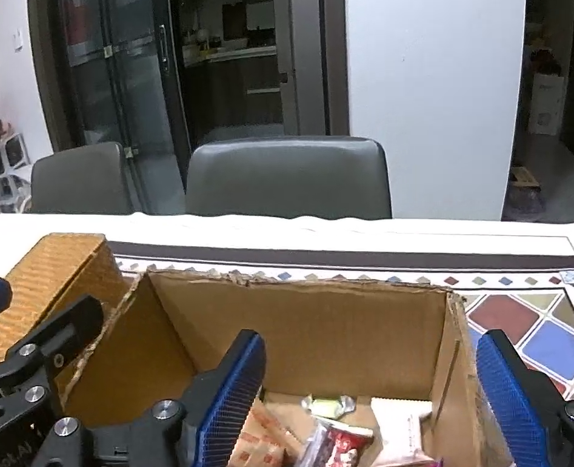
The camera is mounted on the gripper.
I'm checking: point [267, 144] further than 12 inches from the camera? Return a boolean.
true
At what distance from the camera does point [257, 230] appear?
Around 59.7 centimetres.
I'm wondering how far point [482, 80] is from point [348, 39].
~46.4 centimetres
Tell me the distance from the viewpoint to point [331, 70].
I'd estimate 116.5 centimetres.
